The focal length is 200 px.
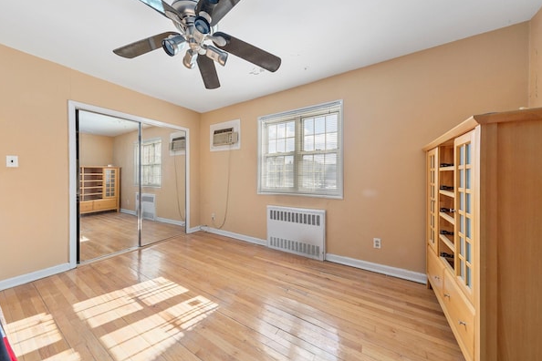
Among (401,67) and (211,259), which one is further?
(211,259)

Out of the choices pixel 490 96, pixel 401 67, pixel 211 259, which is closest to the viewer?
pixel 490 96

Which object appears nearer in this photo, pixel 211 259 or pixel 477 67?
pixel 477 67

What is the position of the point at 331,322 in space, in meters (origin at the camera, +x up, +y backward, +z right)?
(-1.16, -1.69, 0.49)

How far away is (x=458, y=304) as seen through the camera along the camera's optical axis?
1.35 meters

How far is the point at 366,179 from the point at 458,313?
59.9 inches

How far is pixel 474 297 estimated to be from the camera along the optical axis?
1117 millimetres

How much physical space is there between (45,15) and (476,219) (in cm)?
348

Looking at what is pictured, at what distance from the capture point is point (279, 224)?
324 centimetres

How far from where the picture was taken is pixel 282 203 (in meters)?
3.29

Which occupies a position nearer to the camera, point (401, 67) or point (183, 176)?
point (401, 67)

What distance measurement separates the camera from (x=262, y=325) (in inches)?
64.7

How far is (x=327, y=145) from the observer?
2.90 metres

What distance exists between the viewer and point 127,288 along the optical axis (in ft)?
7.09

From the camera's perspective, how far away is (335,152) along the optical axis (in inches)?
112

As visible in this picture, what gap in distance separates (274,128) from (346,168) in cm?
139

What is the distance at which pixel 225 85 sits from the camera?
3.02 m

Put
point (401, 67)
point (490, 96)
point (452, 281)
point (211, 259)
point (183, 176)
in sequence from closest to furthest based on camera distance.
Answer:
point (452, 281) → point (490, 96) → point (401, 67) → point (211, 259) → point (183, 176)

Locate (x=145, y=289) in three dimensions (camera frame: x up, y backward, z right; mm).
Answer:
(-1149, -2146, -1328)

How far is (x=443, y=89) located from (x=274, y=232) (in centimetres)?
277

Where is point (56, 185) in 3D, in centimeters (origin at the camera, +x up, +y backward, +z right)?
(-6, -245, -264)

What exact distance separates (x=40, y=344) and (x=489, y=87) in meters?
4.30

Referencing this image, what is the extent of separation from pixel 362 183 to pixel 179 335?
95.6 inches
